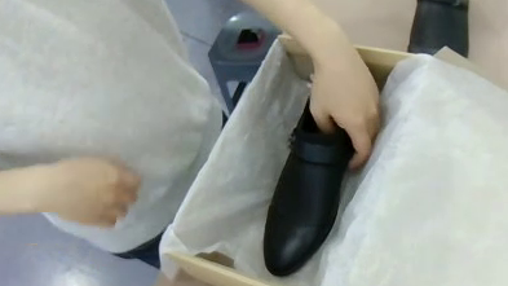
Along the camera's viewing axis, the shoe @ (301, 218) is 56.1 cm out.
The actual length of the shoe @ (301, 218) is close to 17.8 cm.
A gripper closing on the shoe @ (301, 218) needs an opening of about 7.9 cm.
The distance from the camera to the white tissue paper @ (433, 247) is 46.9 cm.
